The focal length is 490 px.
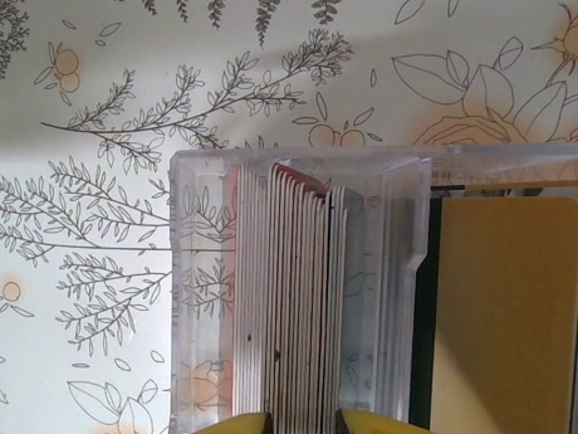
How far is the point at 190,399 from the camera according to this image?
0.182m

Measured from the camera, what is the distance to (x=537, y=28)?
0.153 m

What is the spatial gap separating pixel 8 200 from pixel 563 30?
0.211 metres

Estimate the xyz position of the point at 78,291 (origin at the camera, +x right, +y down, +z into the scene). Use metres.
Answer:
(-0.083, 0.029, 0.193)

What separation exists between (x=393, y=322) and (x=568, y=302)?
0.035m

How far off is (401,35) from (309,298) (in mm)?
103

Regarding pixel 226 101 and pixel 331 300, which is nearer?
pixel 331 300

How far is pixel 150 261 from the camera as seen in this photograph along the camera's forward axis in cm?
18.5

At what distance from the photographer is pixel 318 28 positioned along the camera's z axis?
6.67 inches

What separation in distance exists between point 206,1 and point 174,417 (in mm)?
153

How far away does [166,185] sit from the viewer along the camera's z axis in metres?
0.184

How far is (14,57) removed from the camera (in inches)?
7.85

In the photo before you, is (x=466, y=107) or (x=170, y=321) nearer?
(x=466, y=107)

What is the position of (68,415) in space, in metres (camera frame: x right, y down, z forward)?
(-0.090, 0.081, 0.195)

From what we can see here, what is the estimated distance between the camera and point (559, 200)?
0.085m

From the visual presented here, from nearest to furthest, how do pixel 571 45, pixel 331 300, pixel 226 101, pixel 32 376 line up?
pixel 331 300
pixel 571 45
pixel 226 101
pixel 32 376

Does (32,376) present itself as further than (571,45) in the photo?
Yes

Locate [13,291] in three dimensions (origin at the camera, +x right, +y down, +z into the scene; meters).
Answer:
(-0.113, 0.031, 0.201)

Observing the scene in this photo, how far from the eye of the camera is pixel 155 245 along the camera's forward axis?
185mm

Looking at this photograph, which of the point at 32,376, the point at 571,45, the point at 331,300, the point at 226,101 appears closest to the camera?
the point at 331,300

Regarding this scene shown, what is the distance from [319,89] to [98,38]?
8.8 centimetres

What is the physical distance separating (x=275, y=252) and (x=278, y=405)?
0.033 meters

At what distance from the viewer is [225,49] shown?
0.178 metres
